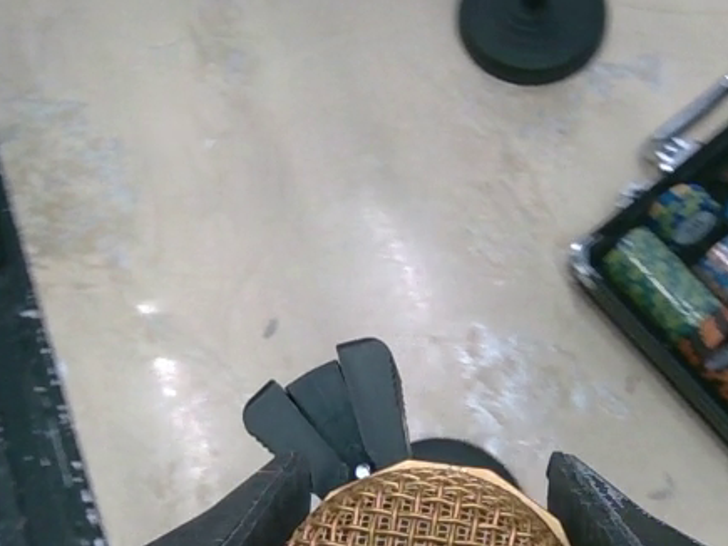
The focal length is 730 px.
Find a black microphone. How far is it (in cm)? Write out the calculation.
Pixel: (529, 10)
Edges: (459, 27), (604, 27)
Apparent size = 604 - 459 = 145 px
True size ~ 10.4 cm
Distance from the camera = focal length * true size / apparent size = 730 * 10.4 / 145 = 52.4 cm
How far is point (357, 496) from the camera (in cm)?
10.2
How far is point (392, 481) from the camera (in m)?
0.102
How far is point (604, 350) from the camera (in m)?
0.473
